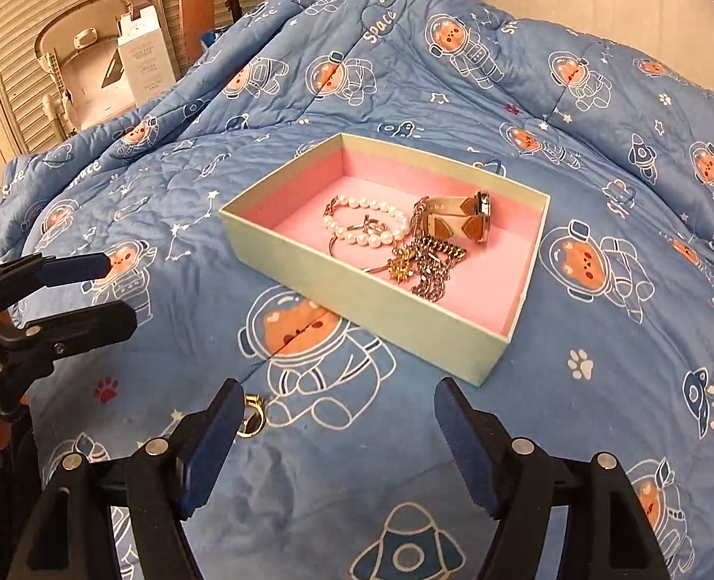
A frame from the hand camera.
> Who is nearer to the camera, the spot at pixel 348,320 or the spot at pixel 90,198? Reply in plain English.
Looking at the spot at pixel 348,320 and the spot at pixel 90,198, what sits nearer the lens is the spot at pixel 348,320.
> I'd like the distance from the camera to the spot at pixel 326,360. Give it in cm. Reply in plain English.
From the viewpoint of this photo, the spot at pixel 326,360 is 17.8 centimetres away.
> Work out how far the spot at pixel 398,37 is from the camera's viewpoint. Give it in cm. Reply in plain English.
Judging by eye, the spot at pixel 398,37 is 36.4 centimetres from the camera.
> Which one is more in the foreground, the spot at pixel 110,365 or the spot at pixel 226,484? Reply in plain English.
From the camera's viewpoint, the closer of the spot at pixel 110,365 and the spot at pixel 226,484 is the spot at pixel 226,484.
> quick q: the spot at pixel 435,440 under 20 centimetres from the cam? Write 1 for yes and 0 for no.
1
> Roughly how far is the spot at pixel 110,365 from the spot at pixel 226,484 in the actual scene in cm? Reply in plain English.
The distance of the spot at pixel 110,365 from the spot at pixel 226,484 is about 11.9 centimetres.
